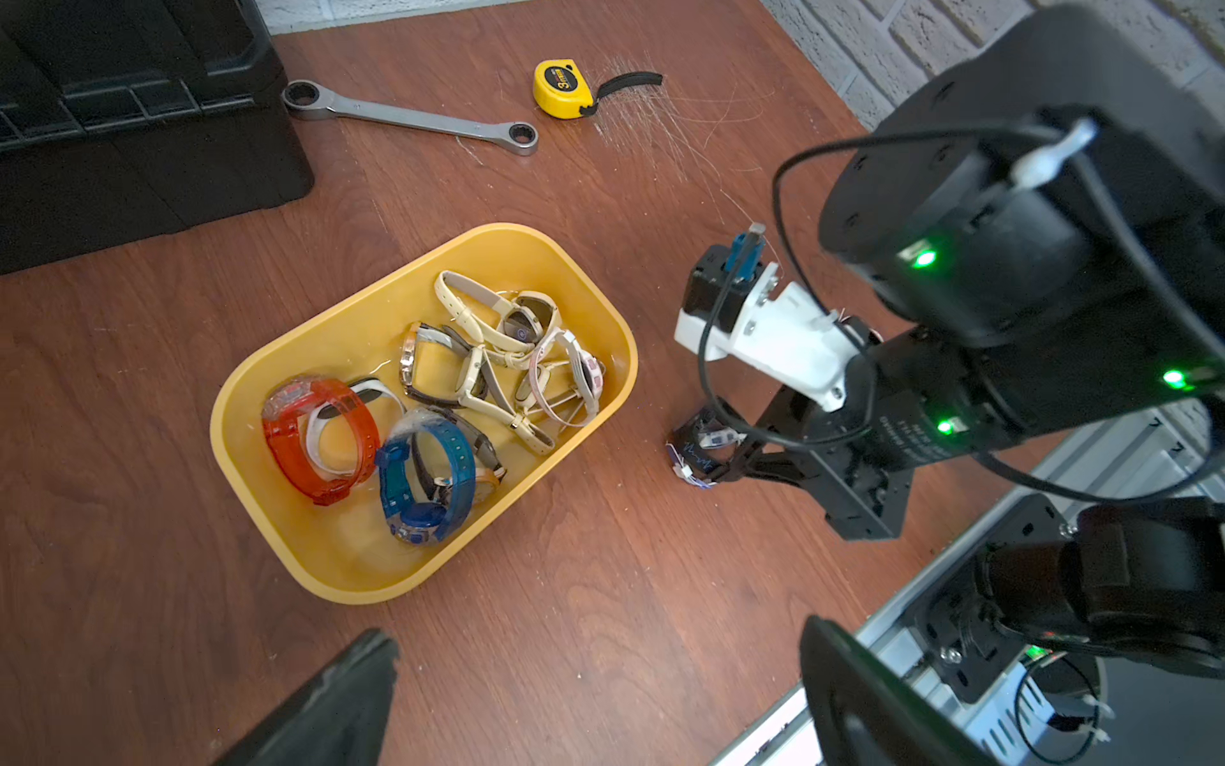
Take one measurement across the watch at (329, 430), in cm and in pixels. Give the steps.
Actual size ~ 6.6 cm
Edges: (277, 463), (366, 408)
Size in the image = sqrt((366 - 277)**2 + (463 - 408)**2) = 105 px
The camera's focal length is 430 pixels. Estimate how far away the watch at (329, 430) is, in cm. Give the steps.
Distance from the camera = focal length * actual size / size in the image = 430 * 6.6 / 105 = 27.0 cm
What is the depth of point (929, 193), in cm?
12.4
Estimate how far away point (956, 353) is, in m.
0.174
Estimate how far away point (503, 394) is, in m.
0.312
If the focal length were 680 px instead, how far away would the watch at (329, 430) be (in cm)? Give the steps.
Distance from the camera = focal length * actual size / size in the image = 680 * 6.6 / 105 = 42.7 cm
